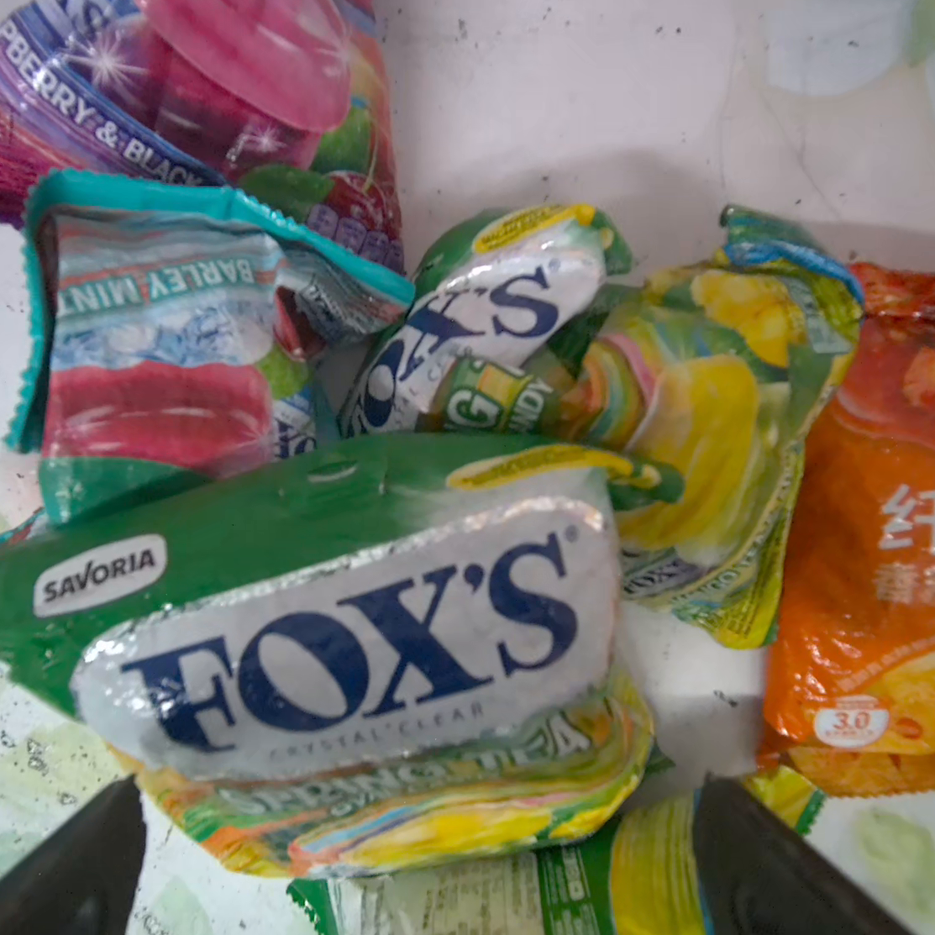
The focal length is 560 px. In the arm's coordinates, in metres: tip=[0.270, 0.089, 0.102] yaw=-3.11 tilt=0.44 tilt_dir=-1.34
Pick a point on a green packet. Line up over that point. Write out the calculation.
Green packet: at (595, 902)
Spot straight below the gripper: (417, 782)
Gap right in the picture ≈ 0.041 m
Gap up in the picture ≈ -0.049 m
Picture right, in the arm's axes = (cos(yaw), sin(yaw)) = (cos(-3.11), sin(-3.11)) = (-1.000, -0.032)
Picture up, in the arm's axes = (-sin(yaw), cos(yaw)) = (0.032, -1.000)
Move = gap right · picture right + gap up · picture up = 0.041 · (-1.000, -0.032) + (-0.049) · (0.032, -1.000) = (-0.043, 0.048) m
New position = tip + move = (0.270, 0.089) + (-0.043, 0.048) = (0.227, 0.137) m
Distance to move = √((-0.043)² + 0.048²) = 0.064 m
Lined up to begin with (within 0.02 m)? 0.064 ≥ 0.02, so no
